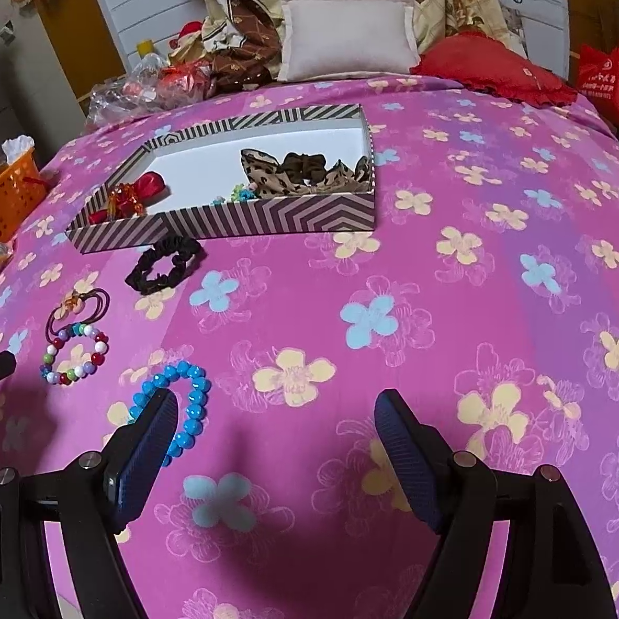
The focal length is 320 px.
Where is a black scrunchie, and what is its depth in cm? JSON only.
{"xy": [182, 249], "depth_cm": 26.2}
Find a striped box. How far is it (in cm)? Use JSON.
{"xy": [313, 211], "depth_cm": 23.8}
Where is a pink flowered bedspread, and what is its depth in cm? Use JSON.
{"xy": [517, 287], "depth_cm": 18.0}
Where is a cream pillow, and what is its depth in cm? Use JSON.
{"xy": [334, 36], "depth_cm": 65.7}
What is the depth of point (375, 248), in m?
0.233
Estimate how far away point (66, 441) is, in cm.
18.6
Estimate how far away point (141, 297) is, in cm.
26.0
